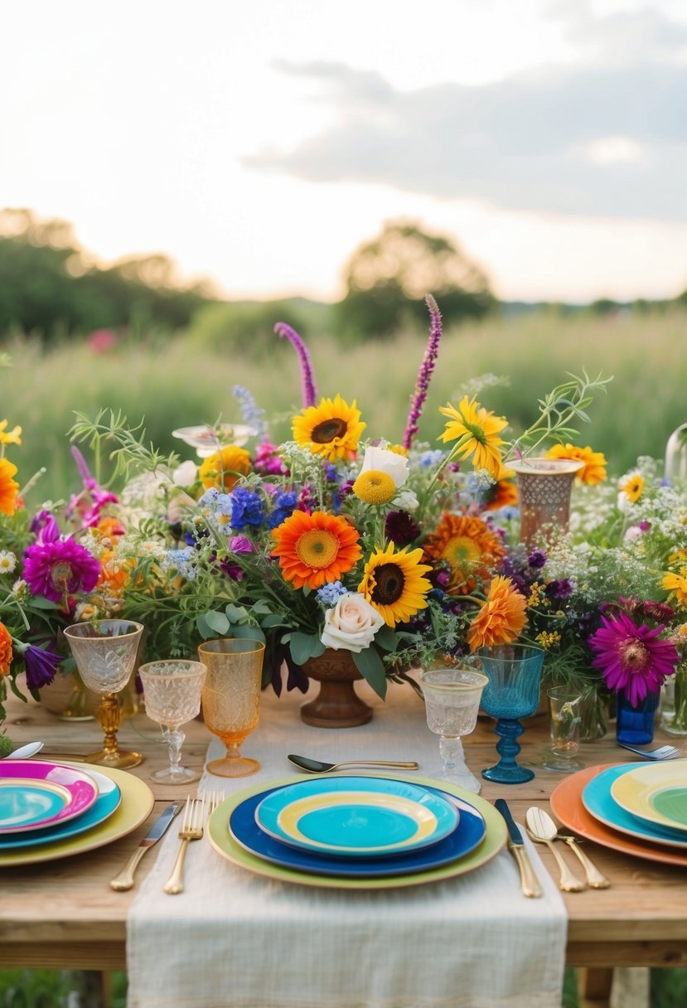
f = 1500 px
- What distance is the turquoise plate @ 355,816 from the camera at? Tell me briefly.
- Depth: 1.65 m.
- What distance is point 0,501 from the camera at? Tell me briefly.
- Depth: 2.02 m.
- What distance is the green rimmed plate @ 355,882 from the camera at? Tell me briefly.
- Depth: 1.53 m.
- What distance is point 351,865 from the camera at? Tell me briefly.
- Depth: 1.56 m.
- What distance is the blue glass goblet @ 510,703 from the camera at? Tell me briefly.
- Depth: 1.85 m.
